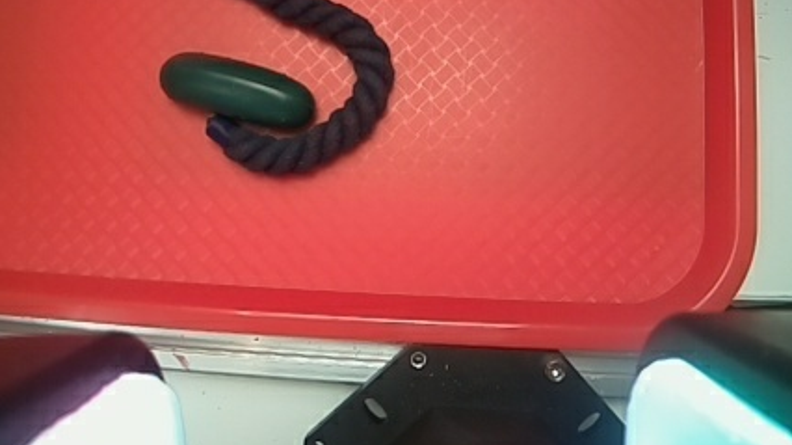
**Question:** If the plastic pickle were slid sideways to the nearer side edge of the photo, which edge would it reach, right or left?
**Answer:** Left

**Question:** With pixel x increasing to the right, is the plastic pickle's x-coordinate minus the image centre's x negative or positive?
**Answer:** Negative

